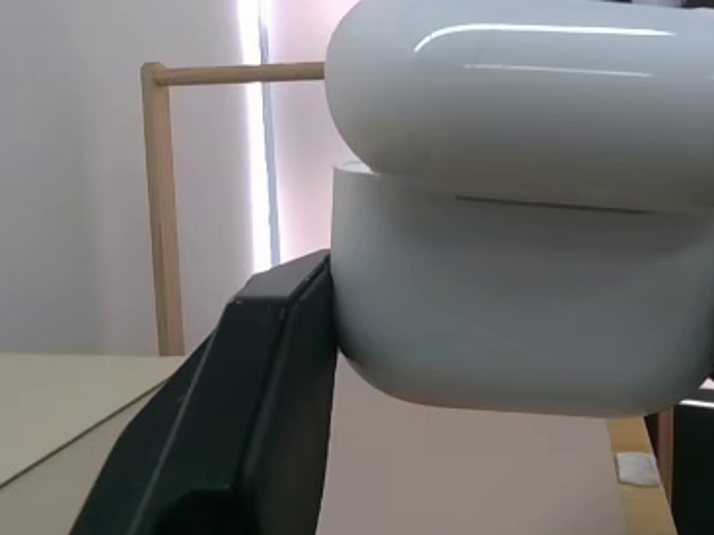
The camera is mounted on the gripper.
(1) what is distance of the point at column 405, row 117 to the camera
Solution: about 7.6 cm
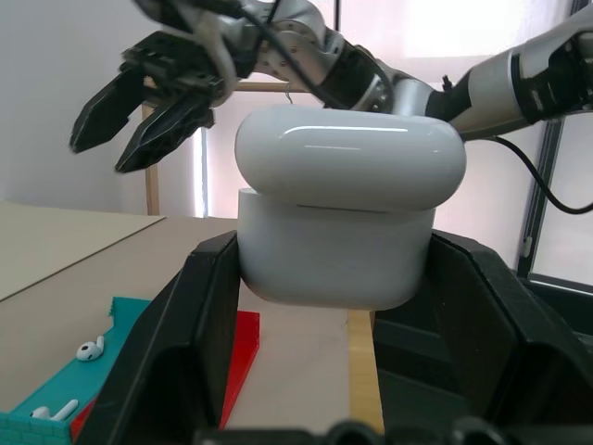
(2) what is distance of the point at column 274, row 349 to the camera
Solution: about 32.5 cm
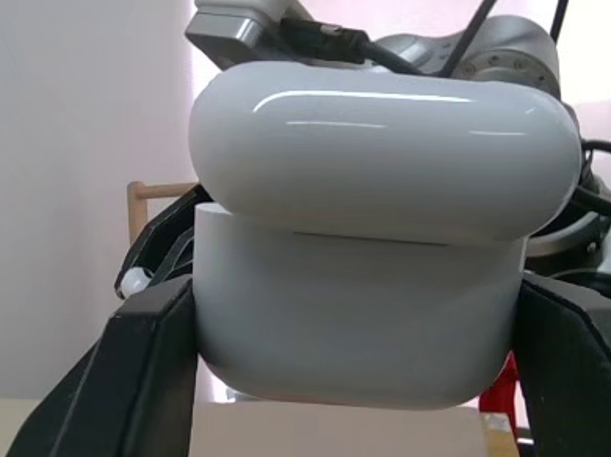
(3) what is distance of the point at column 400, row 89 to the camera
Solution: about 7.8 cm
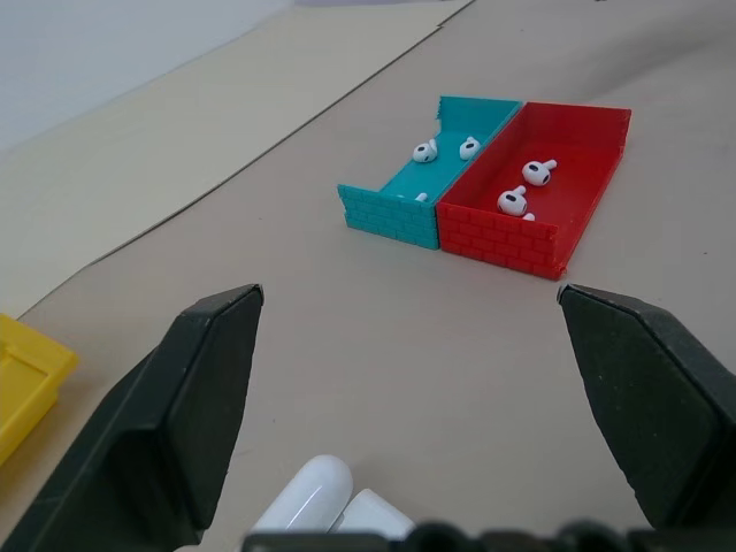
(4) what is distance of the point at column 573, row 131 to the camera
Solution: about 32.1 cm
